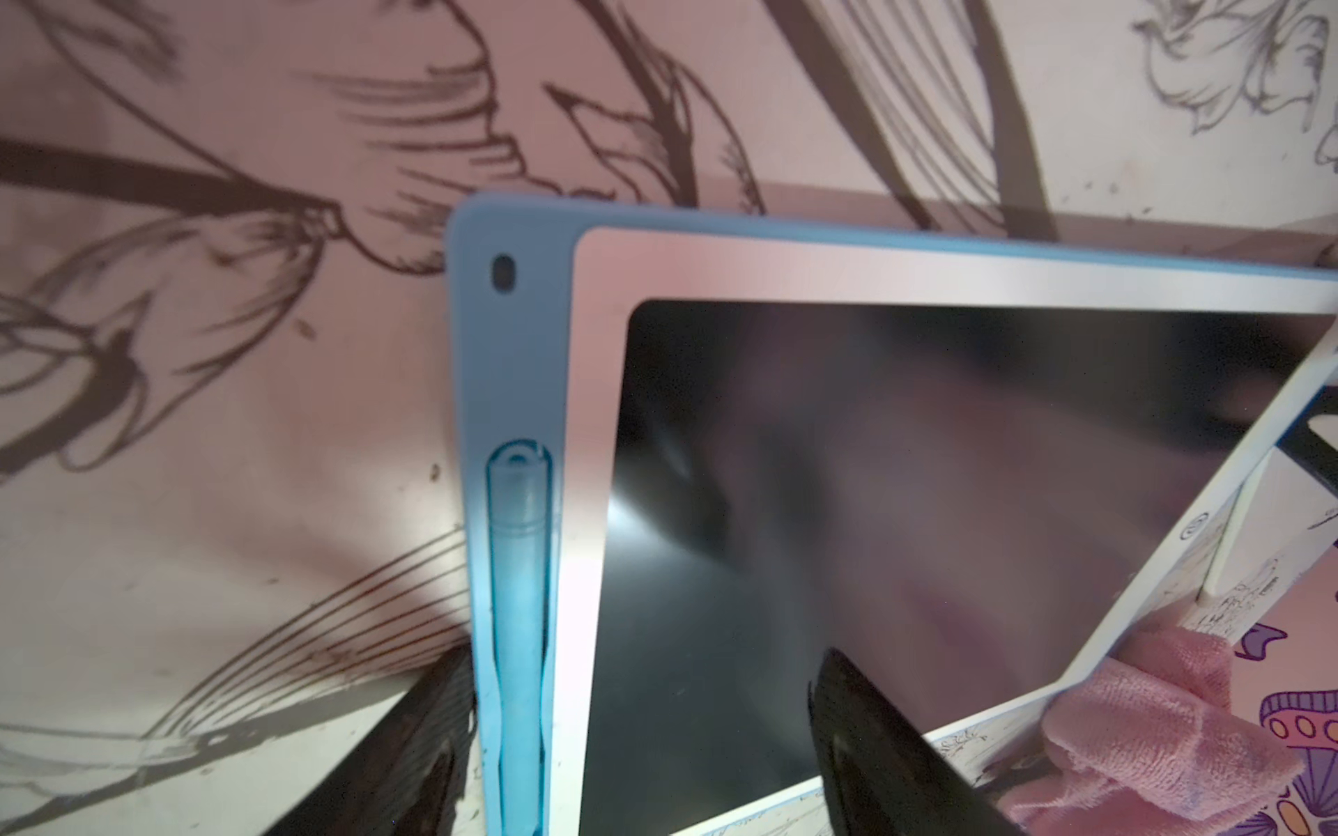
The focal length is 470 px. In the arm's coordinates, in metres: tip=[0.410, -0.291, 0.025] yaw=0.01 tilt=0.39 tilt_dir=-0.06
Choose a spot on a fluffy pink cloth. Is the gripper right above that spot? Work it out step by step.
Fluffy pink cloth: at (1168, 768)
Spot straight below the gripper: (641, 658)
Gap right in the image ≈ 0.260 m
Gap up in the image ≈ -0.165 m
Image right, in the arm's axes = (cos(yaw), sin(yaw)) = (cos(0.01), sin(0.01)) = (1.000, 0.010)
Image up, in the arm's axes = (-sin(yaw), cos(yaw)) = (-0.010, 1.000)
Move = gap right × image right + gap up × image up = 0.260 × (1.000, 0.010) + (-0.165) × (-0.010, 1.000) = (0.262, -0.162) m
Goal = tip + move = (0.410, -0.291) + (0.262, -0.162) = (0.672, -0.453) m
Distance to move = √(0.262² + (-0.162)²) = 0.308 m
Lined up (within 0.02 m)? 0.308 ≥ 0.02, so no
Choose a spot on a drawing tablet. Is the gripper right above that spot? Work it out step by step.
Drawing tablet: at (894, 448)
Spot straight below the gripper: (641, 658)
Gap right in the image ≈ 0.053 m
Gap up in the image ≈ 0.038 m
Image right, in the arm's axes = (cos(yaw), sin(yaw)) = (cos(0.01), sin(0.01)) = (1.000, 0.010)
Image up, in the arm's axes = (-sin(yaw), cos(yaw)) = (-0.010, 1.000)
Move = gap right × image right + gap up × image up = 0.053 × (1.000, 0.010) + 0.038 × (-0.010, 1.000) = (0.053, 0.039) m
Goal = tip + move = (0.410, -0.291) + (0.053, 0.039) = (0.463, -0.252) m
Distance to move = √(0.053² + 0.039²) = 0.066 m
Lined up (within 0.02 m)? 0.066 ≥ 0.02, so no
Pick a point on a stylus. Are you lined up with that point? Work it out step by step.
Stylus: at (518, 465)
Spot straight below the gripper: (641, 658)
Gap right in the image ≈ -0.018 m
Gap up in the image ≈ 0.050 m
Image right, in the arm's axes = (cos(yaw), sin(yaw)) = (cos(0.01), sin(0.01)) = (1.000, 0.010)
Image up, in the arm's axes = (-sin(yaw), cos(yaw)) = (-0.010, 1.000)
Move = gap right × image right + gap up × image up = -0.018 × (1.000, 0.010) + 0.050 × (-0.010, 1.000) = (-0.018, 0.050) m
Goal = tip + move = (0.410, -0.291) + (-0.018, 0.050) = (0.392, -0.241) m
Distance to move = √((-0.018)² + 0.050²) = 0.053 m
Lined up (within 0.02 m)? 0.053 ≥ 0.02, so no
